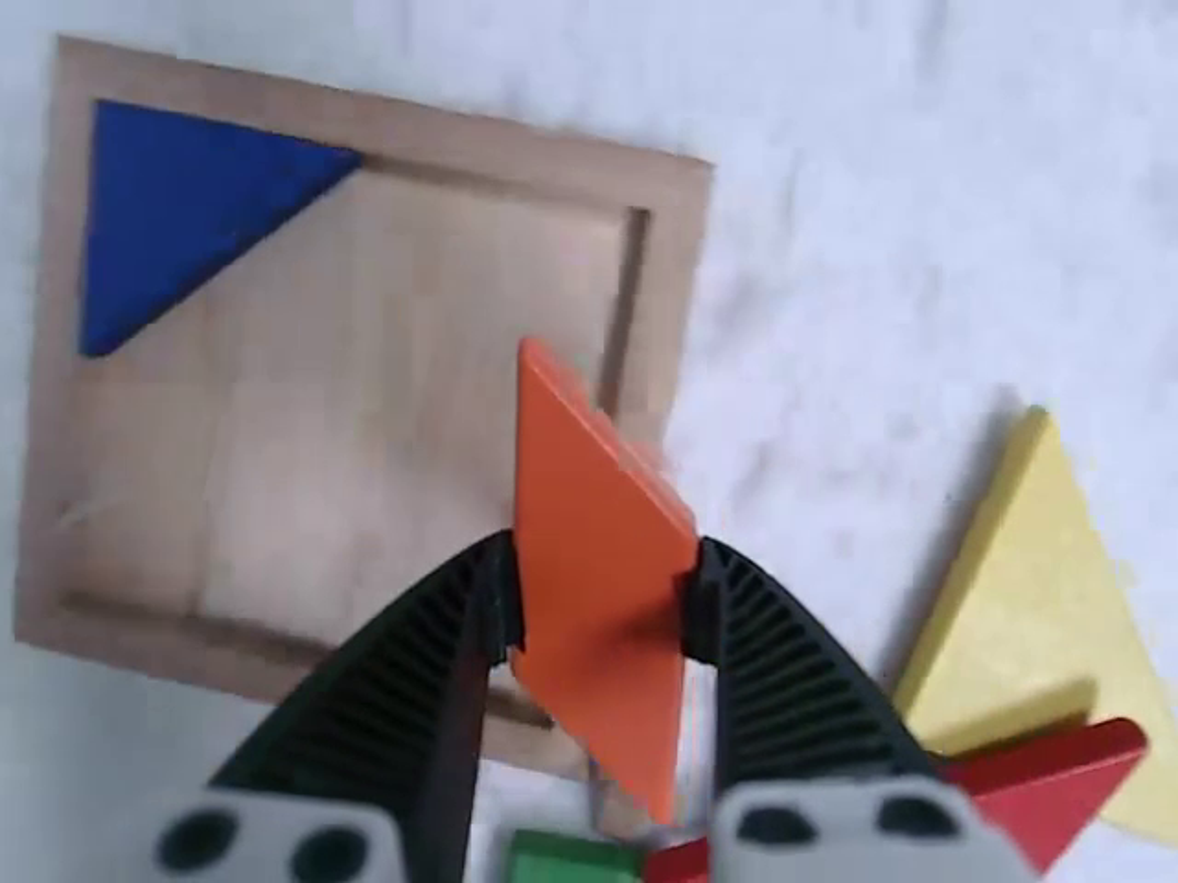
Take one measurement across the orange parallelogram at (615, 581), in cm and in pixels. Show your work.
Physical size ≈ 2.5 cm
Edges: (520, 578), (682, 584)
Size in the image = √((682 − 520)² + (584 − 578)²) = 162 px
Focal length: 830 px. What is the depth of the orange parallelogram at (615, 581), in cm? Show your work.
Depth = focal length × physical size ÷ size in the image = 830 × 2.5 ÷ 162 = 12.8 cm
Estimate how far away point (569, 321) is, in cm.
16.6
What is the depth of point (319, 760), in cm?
8.4
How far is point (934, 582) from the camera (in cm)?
17.1
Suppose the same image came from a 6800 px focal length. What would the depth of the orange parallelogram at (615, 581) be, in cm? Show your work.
Depth = focal length × physical size ÷ size in the image = 6800 × 2.5 ÷ 162 = 104.9 cm
